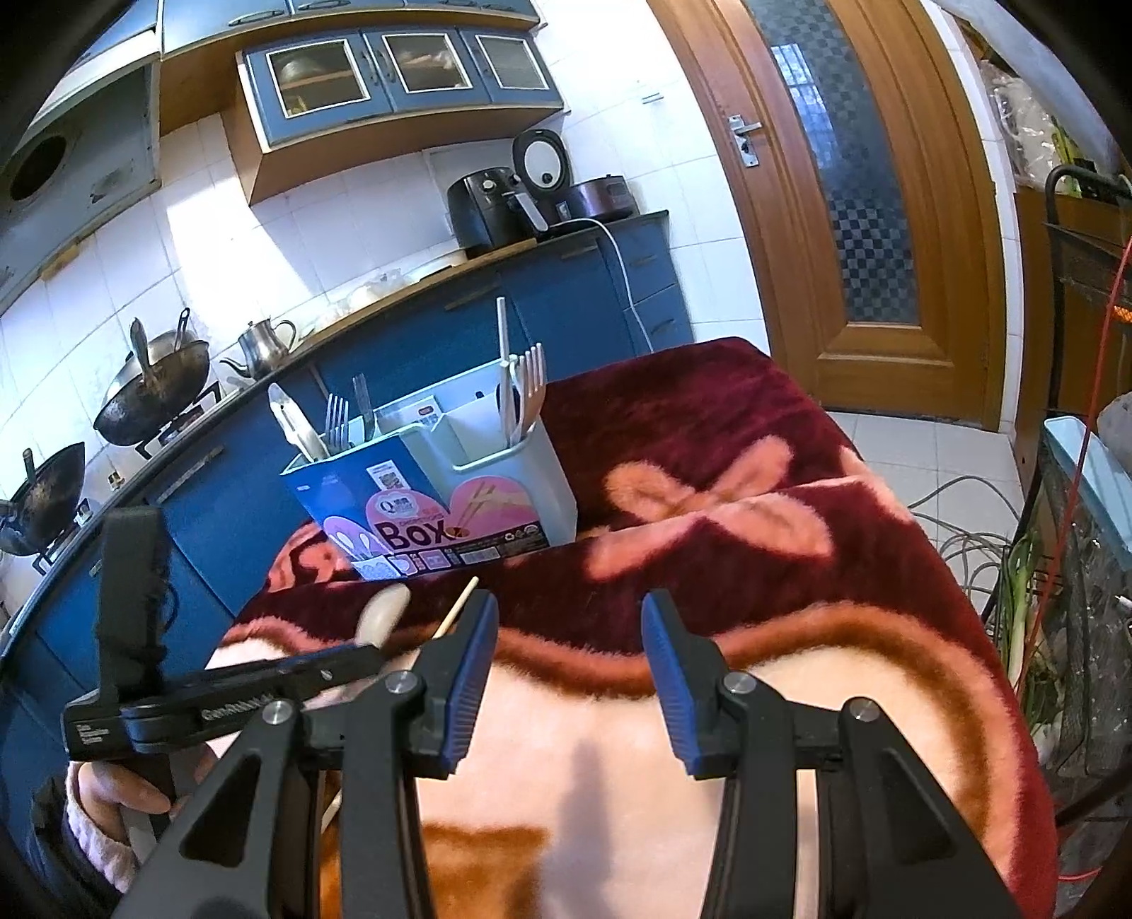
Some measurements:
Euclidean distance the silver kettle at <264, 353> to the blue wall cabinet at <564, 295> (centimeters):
79.1
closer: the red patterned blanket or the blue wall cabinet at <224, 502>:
red patterned blanket
